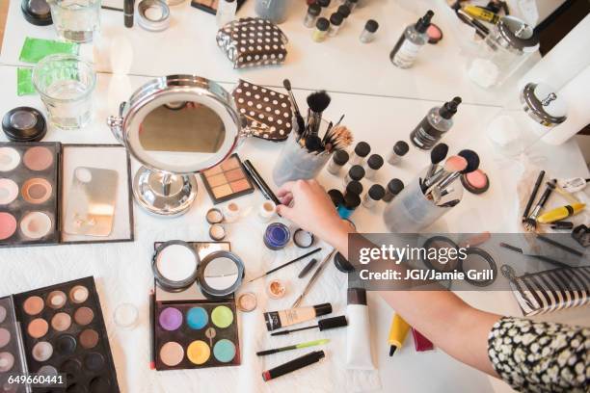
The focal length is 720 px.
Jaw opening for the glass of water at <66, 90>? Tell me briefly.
76 millimeters
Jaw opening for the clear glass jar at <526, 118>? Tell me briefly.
75 millimeters
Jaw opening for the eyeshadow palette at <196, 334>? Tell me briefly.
100 millimeters
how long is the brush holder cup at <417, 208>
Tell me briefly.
around 113 millimeters
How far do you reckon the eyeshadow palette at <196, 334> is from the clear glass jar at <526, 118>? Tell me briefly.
Looks like 605 millimeters.
